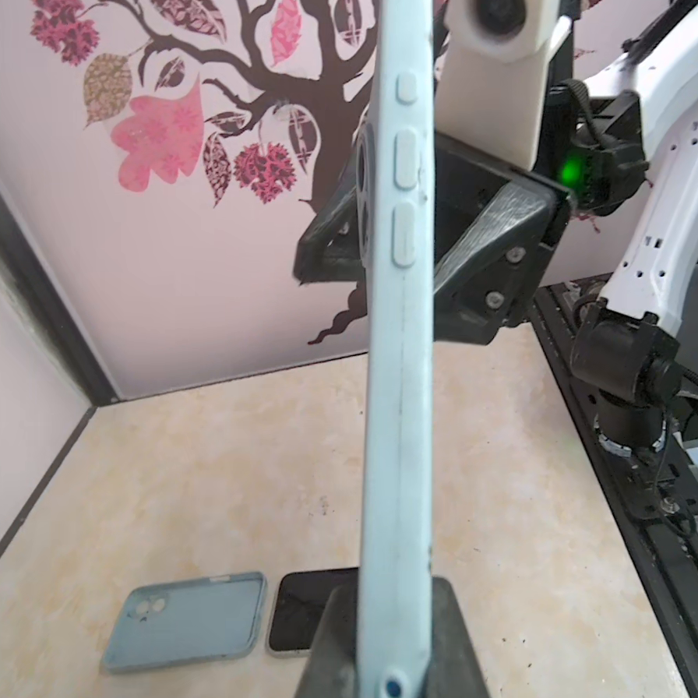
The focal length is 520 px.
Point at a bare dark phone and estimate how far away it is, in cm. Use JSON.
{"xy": [304, 591], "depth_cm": 50.2}
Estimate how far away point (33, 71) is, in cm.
69.3
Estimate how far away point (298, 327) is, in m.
0.872
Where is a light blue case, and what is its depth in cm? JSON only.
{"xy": [190, 621], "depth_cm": 51.0}
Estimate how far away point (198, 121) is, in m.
0.721
